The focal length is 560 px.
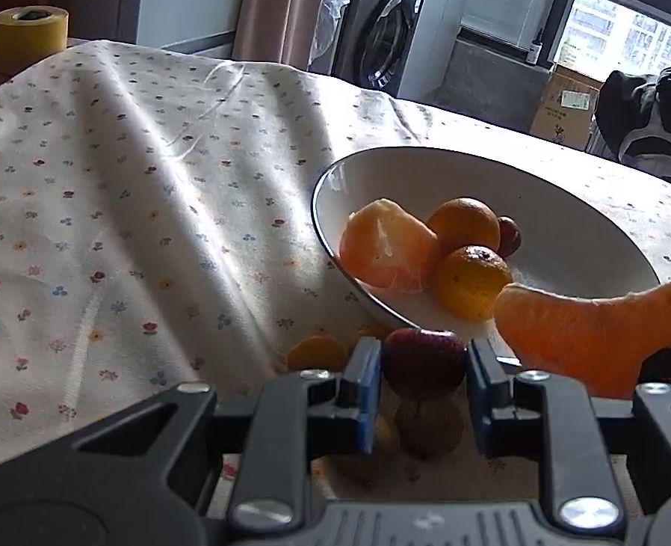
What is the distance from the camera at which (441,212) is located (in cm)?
29.7

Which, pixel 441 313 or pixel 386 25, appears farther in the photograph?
pixel 386 25

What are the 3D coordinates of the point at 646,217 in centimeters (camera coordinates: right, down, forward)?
(27.8, -4.6, 44.2)

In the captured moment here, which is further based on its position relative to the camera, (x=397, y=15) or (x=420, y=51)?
(x=420, y=51)

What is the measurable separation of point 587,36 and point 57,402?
2897mm

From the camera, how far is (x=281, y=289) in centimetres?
28.2

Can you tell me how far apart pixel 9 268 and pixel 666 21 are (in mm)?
2873

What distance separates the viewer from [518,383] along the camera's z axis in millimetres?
104

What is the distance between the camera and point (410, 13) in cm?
194.8

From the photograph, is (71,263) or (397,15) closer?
(71,263)

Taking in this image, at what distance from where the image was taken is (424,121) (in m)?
0.512

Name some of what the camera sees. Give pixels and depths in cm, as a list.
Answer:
- small dark-red round fruit (424, 360): 13.1 cm

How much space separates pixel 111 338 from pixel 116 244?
2.65 inches

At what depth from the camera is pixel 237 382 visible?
0.732 ft

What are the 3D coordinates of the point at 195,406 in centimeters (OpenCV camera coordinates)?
(-2.5, 2.3, 9.2)

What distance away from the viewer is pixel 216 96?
1.522 feet

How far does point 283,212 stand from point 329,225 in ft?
0.205

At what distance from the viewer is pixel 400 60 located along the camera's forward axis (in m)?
2.087
